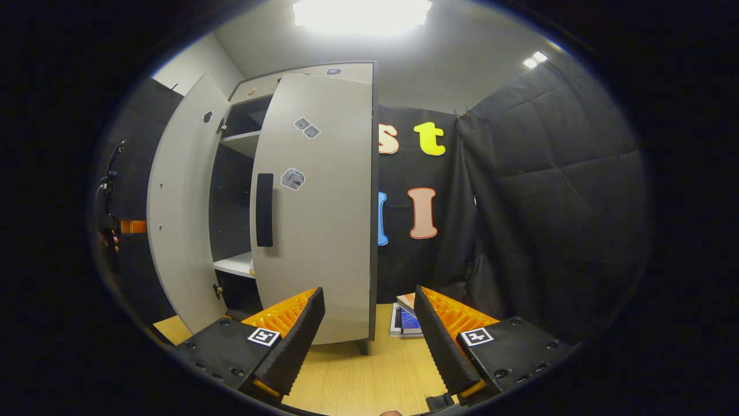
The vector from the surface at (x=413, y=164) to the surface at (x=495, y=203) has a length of 52.5 centimeters.
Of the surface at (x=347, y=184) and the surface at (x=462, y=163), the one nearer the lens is the surface at (x=347, y=184).
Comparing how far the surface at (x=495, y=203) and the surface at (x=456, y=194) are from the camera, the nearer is the surface at (x=495, y=203).
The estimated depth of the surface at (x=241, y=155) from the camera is 55.6 centimeters.
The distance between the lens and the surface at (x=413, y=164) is 103.4 centimeters.
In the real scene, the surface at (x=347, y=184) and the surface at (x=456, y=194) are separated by 85.2 centimeters, point to point.
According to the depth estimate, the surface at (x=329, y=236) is 36.8 centimeters from the camera.
